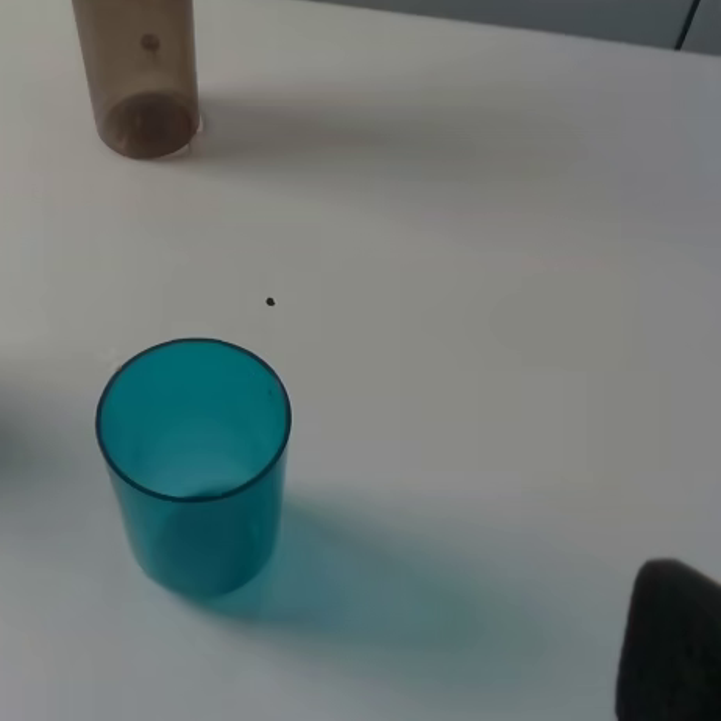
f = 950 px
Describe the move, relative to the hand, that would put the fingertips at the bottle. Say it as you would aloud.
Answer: thirty-seven millimetres left; forty-two millimetres up; four hundred thirty-two millimetres forward
